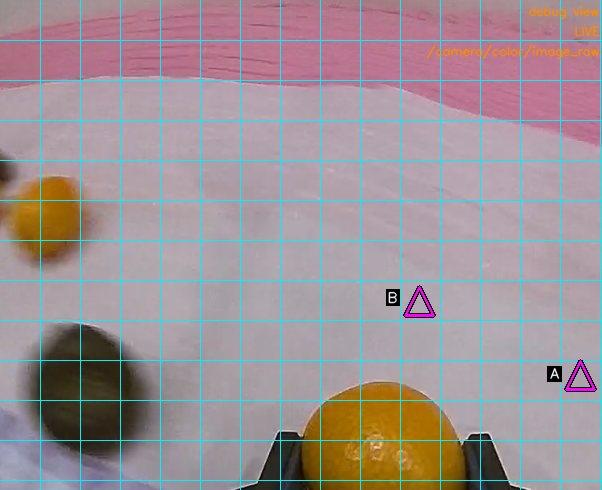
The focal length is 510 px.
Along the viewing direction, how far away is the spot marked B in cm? 18.6
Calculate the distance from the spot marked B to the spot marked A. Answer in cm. 6.6
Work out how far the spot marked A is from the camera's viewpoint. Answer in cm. 15.6
